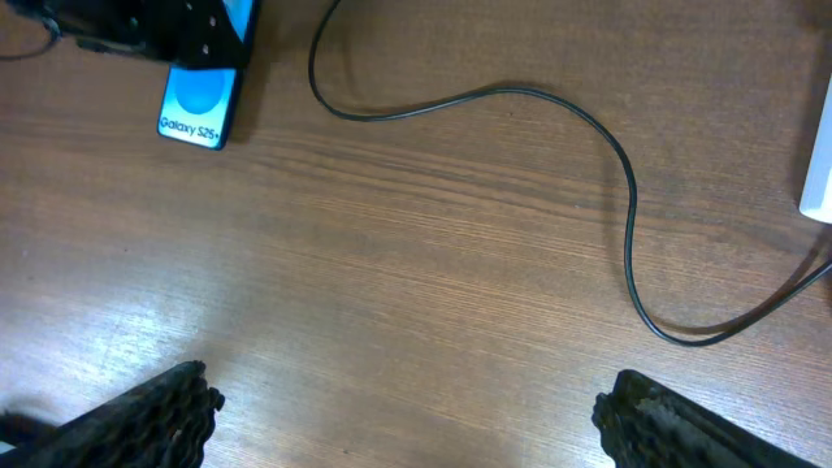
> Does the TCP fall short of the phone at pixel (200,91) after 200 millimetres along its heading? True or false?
True.
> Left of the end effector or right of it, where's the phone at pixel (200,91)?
Left, no doubt.
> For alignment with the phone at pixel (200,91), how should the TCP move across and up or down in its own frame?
Move the gripper 194 millimetres to the left and 30 millimetres up.
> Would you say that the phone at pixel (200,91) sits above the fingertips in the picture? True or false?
True.
